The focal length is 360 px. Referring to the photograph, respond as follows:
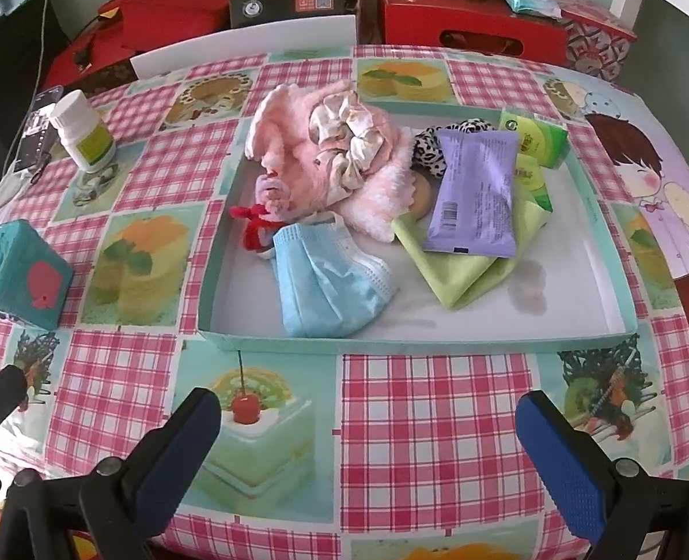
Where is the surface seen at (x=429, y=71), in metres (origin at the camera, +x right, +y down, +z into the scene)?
(0.102, -0.261, 0.379)

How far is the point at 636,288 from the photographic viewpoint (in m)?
0.22

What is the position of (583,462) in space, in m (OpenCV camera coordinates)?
(0.055, 0.042, 0.060)

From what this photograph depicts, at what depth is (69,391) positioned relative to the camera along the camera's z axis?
218mm

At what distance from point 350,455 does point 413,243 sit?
13.8 centimetres

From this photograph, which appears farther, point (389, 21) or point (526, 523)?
point (389, 21)

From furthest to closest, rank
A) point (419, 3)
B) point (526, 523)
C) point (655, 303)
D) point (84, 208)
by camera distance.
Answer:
point (419, 3)
point (84, 208)
point (655, 303)
point (526, 523)

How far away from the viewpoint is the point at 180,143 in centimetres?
35.1

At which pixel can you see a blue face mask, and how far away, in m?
[330,285], 0.220 m

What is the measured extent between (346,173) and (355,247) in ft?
0.17

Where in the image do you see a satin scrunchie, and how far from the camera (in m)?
(353, 141), 0.236 m

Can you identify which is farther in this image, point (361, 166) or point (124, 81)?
point (124, 81)

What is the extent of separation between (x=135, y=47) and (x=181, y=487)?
696mm

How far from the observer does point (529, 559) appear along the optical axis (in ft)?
0.47

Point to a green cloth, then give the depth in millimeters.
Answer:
[451,267], 223 millimeters

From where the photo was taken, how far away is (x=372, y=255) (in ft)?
0.82

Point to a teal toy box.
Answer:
(22,276)

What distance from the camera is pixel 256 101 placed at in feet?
1.21

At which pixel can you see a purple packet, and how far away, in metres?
(474, 192), 0.226 metres

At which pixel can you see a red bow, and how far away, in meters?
[252,221], 0.243 meters

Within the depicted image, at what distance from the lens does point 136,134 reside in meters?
0.38

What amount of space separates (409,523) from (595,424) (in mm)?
138

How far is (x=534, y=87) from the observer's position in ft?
1.19
